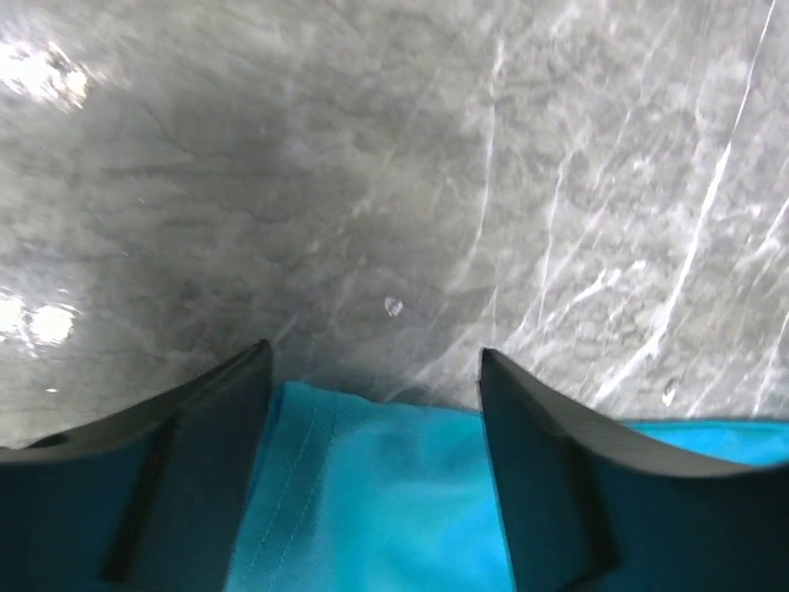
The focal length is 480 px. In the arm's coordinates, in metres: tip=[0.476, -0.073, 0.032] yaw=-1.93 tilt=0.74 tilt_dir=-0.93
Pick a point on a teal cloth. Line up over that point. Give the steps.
Teal cloth: at (374, 493)
Going straight down, the gripper lands at: (353, 338)
Gap right in the picture ≈ 0.004 m
Gap up in the picture ≈ -0.058 m
Picture right, in the arm's axes = (cos(yaw), sin(yaw)) = (cos(-1.93), sin(-1.93)) = (-0.352, -0.936)
Picture up, in the arm's axes = (-sin(yaw), cos(yaw)) = (0.936, -0.352)
Move = gap right · picture right + gap up · picture up = 0.004 · (-0.352, -0.936) + (-0.058) · (0.936, -0.352) = (-0.056, 0.017) m
Target = tip + move = (0.476, -0.073) + (-0.056, 0.017) = (0.420, -0.056) m
Distance to move = √((-0.056)² + 0.017²) = 0.059 m
Already lined up (within 0.02 m)? 0.059 ≥ 0.02, so no
